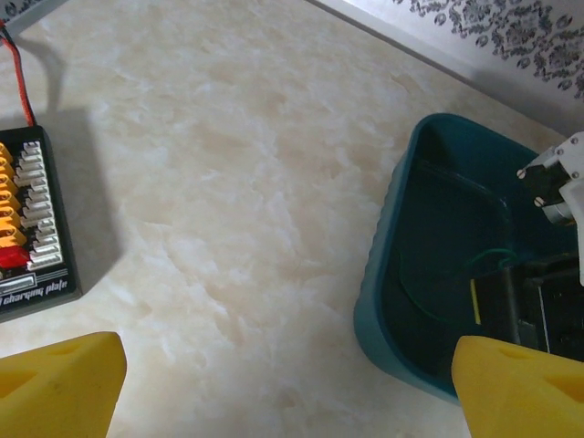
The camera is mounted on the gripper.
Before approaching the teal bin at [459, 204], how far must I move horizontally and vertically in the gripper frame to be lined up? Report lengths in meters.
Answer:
Right by 0.177 m, then down by 0.075 m
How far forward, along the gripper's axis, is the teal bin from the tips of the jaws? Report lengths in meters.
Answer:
Approximately 0.273 m
